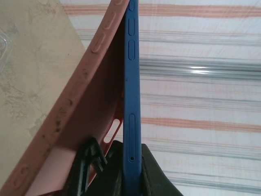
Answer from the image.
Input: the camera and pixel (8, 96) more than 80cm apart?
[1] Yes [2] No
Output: 2
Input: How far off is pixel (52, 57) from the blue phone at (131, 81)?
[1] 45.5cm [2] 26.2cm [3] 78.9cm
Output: 1
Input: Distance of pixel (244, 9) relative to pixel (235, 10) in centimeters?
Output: 2.3cm
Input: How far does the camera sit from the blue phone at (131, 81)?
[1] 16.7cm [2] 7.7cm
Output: 2
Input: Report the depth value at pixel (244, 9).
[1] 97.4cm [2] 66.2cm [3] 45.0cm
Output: 3
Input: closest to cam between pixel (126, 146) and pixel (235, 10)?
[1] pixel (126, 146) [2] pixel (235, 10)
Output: 1
